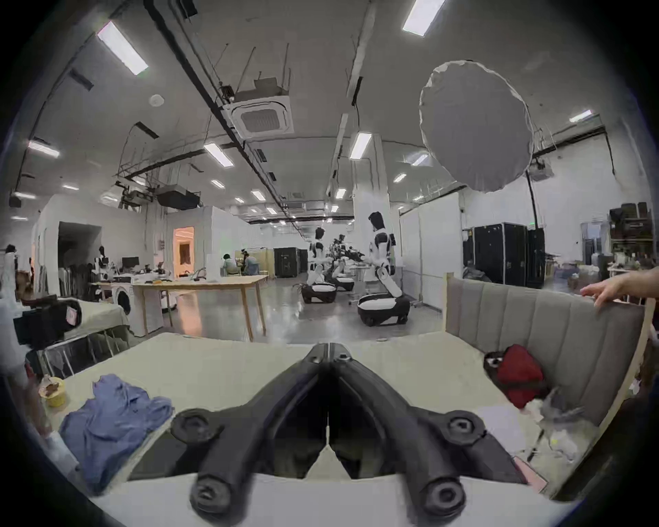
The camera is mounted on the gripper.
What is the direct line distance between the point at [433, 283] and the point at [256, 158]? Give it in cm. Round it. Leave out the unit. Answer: 758
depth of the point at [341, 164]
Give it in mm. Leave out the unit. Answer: 6903
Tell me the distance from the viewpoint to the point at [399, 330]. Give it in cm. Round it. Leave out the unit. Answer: 225
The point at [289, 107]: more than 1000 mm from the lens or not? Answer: Yes
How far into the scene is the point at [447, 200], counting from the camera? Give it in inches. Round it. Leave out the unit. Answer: 94
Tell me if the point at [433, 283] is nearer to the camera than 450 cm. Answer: Yes
